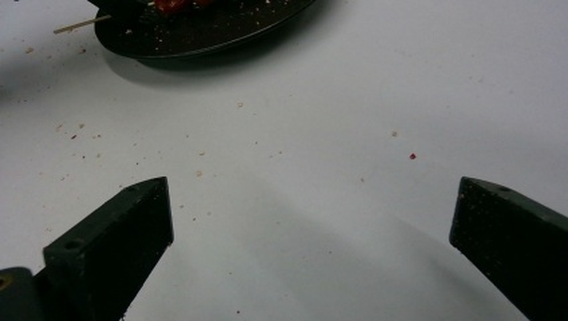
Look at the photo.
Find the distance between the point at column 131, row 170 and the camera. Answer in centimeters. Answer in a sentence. From the viewpoint of this photo, the point at column 131, row 170 is 16.6 cm away.
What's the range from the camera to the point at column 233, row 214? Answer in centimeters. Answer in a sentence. From where the picture was taken, the point at column 233, row 214 is about 13.7 cm away.
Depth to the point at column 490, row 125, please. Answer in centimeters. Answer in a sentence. Measured from the camera, the point at column 490, row 125 is 13.7 cm away.
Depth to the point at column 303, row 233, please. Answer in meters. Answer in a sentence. The point at column 303, row 233 appears at a camera distance of 0.125 m.
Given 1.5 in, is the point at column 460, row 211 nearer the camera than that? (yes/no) No
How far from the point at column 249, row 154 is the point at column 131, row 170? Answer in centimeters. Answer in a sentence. The distance from the point at column 131, row 170 to the point at column 249, row 154 is 7.0 cm.
